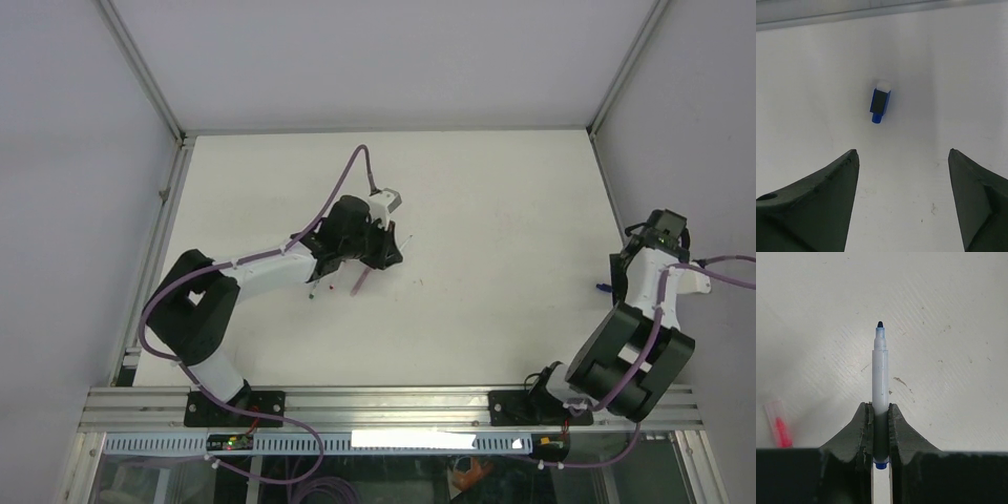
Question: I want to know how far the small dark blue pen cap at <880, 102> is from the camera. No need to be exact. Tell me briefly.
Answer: I'd say 20 centimetres.

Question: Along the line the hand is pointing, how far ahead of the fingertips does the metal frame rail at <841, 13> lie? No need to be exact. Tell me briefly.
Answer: It's 12 centimetres.

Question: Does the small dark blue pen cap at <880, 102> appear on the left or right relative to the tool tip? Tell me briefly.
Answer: Left for the small dark blue pen cap at <880, 102>.

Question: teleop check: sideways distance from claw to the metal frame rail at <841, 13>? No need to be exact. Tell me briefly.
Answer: About 6 centimetres left, I think.

